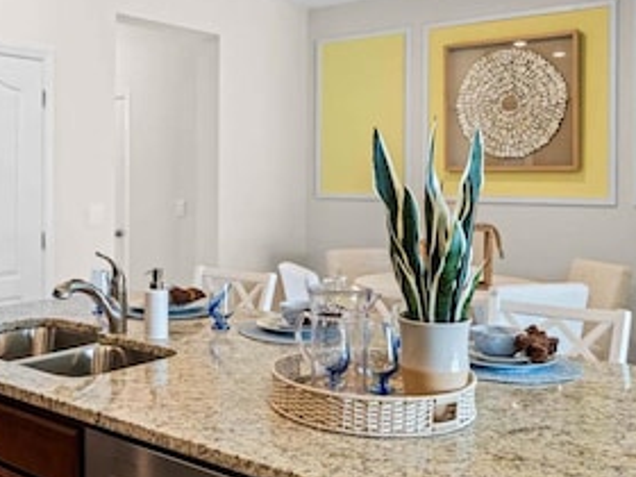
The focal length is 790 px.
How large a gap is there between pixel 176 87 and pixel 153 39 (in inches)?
18.4

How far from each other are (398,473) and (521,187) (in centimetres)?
412

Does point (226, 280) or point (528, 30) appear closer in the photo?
point (226, 280)

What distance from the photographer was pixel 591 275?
466cm

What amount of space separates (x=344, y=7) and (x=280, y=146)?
114 centimetres

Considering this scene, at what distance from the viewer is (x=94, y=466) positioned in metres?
1.63

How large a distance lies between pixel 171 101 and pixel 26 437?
4.33 meters

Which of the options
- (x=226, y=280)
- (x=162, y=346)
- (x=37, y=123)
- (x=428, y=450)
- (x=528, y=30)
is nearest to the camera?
(x=428, y=450)

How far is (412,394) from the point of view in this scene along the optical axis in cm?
158

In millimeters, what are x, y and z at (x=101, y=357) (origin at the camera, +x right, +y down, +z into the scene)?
(-644, 351, 2305)

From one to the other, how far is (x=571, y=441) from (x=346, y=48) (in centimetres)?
469

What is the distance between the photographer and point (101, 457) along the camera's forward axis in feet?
5.29

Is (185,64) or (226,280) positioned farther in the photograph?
(185,64)

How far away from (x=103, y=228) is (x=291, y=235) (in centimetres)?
194

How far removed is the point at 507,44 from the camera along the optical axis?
5.18m

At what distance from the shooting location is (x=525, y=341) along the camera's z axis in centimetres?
209

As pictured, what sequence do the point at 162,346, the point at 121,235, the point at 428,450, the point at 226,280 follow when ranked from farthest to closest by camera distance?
the point at 121,235 > the point at 226,280 > the point at 162,346 > the point at 428,450

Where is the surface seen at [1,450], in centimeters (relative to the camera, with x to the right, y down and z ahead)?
(-75, 50, 182)

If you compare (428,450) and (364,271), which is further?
(364,271)

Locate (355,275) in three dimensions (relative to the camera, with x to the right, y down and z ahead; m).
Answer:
(0.23, 0.24, 5.38)

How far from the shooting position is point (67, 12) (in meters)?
4.15

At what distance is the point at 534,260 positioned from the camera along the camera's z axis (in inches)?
206

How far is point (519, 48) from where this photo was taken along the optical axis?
5131 mm
